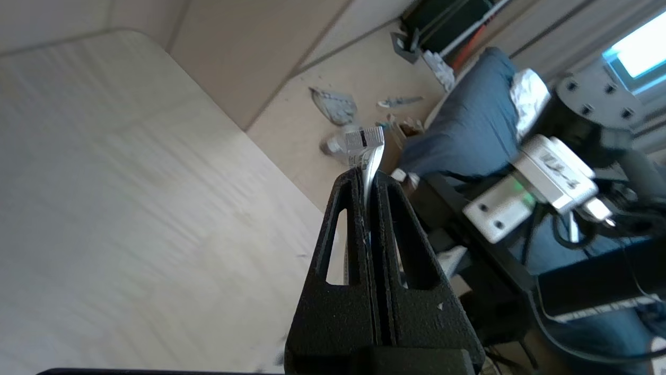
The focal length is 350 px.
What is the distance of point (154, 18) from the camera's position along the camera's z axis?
0.378 metres

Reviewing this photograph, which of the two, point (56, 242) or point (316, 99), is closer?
point (56, 242)

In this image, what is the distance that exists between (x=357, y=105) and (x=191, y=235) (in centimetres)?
187.4

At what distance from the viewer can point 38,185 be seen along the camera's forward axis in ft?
0.870

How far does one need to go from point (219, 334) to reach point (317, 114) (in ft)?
5.305

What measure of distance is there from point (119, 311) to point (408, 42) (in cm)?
315.2

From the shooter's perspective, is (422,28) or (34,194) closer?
(34,194)

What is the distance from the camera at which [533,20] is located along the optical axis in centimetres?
289.9

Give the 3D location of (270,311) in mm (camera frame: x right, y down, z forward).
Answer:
(-62, 121, 335)

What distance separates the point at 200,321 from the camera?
0.955ft

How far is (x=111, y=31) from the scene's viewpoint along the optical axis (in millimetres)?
370

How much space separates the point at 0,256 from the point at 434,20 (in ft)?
10.805

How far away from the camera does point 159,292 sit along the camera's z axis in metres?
0.282

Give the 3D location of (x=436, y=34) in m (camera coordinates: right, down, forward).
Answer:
(0.912, -1.351, 3.027)

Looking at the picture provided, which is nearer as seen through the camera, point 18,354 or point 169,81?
point 18,354

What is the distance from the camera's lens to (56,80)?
311mm

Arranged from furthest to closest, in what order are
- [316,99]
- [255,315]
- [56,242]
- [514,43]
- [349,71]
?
1. [514,43]
2. [349,71]
3. [316,99]
4. [255,315]
5. [56,242]

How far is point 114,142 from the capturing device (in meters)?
0.318

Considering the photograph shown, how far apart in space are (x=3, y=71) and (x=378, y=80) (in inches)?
91.08

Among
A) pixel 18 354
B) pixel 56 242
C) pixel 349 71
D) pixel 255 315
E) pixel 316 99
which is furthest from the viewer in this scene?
pixel 349 71

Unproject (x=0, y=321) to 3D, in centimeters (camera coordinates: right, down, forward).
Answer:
(-21.2, 8.6, 21.8)

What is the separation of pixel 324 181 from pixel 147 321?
1361 mm

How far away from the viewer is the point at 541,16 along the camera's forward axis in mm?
2849
